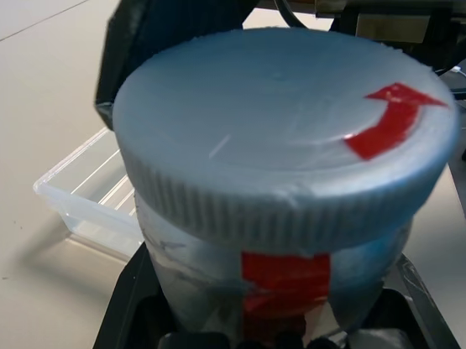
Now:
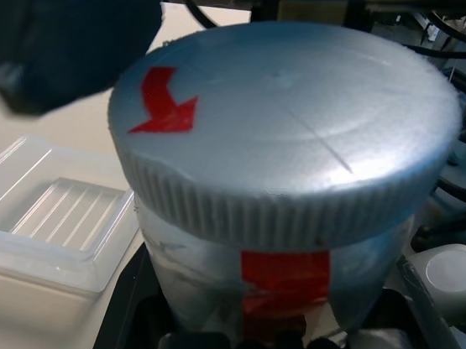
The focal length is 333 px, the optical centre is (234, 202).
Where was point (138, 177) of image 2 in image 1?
on the gripper
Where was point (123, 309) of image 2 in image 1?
on the gripper
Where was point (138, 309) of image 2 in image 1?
on the gripper
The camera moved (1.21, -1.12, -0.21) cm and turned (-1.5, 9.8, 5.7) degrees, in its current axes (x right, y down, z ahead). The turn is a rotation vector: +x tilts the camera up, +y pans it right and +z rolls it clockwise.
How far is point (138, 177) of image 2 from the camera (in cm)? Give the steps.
In image 1: it moves with the camera, so can't triangulate
Depth by eye ≈ 5.4 cm
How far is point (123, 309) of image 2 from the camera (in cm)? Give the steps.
In image 1: it moves with the camera, so can't triangulate
Depth by eye ≈ 7.6 cm
